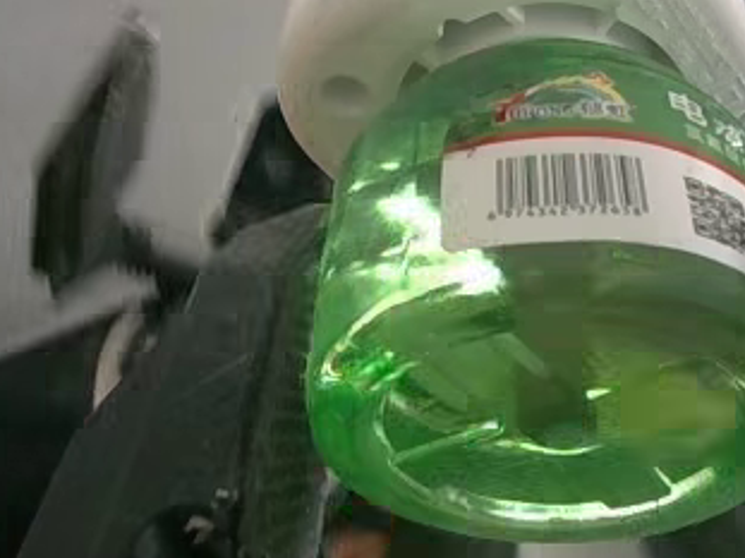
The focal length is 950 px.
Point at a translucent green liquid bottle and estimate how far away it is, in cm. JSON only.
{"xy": [566, 338], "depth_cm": 7.0}
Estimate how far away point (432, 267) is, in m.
0.069
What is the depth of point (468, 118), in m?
0.079
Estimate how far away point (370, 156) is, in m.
0.084
